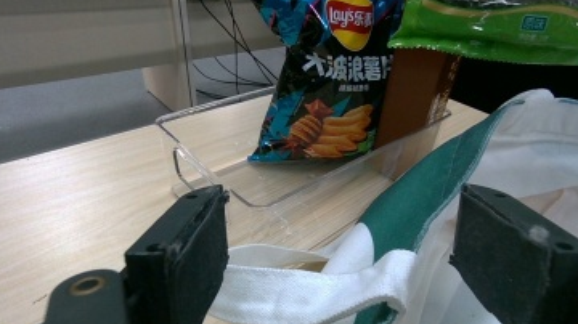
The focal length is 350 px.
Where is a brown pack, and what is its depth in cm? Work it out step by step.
Position in the image: (408, 93)
Edge pixels: (386, 94), (446, 107)
Apparent size = √((446 - 386)² + (107 - 94)²) = 61 px
Physical size ≈ 6.0 cm
Distance = focal length · physical size / apparent size = 350 · 6.0 / 61 = 34.4 cm
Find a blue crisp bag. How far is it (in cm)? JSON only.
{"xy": [328, 77], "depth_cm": 32.0}
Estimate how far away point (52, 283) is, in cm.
25.1
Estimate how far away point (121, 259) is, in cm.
27.4
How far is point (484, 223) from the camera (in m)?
0.085
